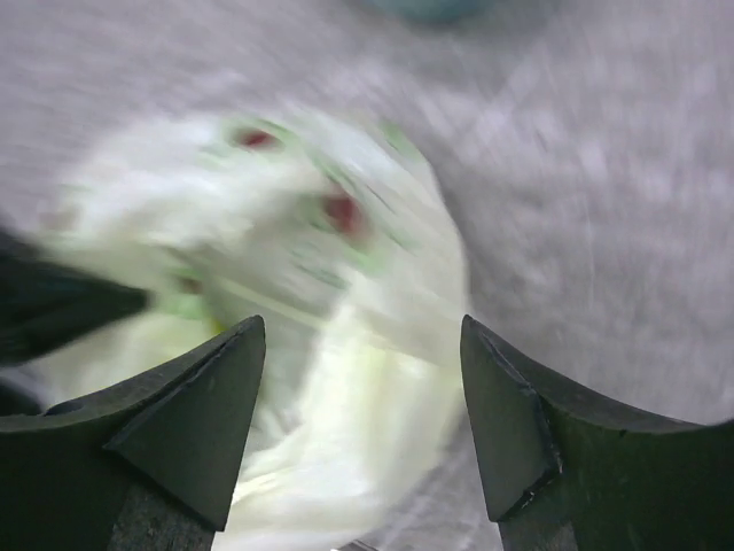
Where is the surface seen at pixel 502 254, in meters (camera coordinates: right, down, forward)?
(0.085, -0.013, 0.303)

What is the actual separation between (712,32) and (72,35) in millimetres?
564

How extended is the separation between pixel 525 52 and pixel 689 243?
167 millimetres

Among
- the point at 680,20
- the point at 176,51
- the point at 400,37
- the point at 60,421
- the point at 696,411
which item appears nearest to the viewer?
the point at 60,421

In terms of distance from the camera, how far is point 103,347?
0.303m

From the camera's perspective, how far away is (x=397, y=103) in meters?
0.339

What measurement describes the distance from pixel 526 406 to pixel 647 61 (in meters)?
0.302

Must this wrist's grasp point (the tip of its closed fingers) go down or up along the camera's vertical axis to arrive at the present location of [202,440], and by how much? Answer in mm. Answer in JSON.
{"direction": "down", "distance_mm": 18}

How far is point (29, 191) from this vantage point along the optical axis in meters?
0.456

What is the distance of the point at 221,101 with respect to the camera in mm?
391

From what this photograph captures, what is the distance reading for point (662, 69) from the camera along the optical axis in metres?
0.286

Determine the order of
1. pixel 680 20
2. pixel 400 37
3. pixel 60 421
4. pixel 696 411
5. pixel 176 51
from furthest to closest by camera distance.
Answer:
pixel 176 51
pixel 400 37
pixel 680 20
pixel 696 411
pixel 60 421

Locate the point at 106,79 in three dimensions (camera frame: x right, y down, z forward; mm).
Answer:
(-266, -191, 439)

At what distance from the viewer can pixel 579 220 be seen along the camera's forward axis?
0.954 ft

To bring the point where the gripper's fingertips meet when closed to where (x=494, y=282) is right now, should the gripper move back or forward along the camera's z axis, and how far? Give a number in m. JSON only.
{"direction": "forward", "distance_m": 0.154}

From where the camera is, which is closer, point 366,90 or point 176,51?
point 366,90

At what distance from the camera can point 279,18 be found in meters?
0.382

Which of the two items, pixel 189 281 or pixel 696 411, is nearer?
pixel 696 411

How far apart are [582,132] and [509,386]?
0.851 ft

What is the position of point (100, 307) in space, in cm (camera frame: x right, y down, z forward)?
(-17.9, 2.2, 28.9)

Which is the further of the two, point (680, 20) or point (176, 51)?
point (176, 51)

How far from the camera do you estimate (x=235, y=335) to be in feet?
0.405

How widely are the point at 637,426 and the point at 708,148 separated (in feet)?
0.933

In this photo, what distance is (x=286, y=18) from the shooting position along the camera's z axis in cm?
38.0

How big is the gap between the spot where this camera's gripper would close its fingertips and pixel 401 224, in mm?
126

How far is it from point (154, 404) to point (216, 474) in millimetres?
37

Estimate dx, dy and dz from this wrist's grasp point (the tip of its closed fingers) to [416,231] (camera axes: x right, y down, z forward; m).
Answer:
(0.029, -0.043, 0.114)
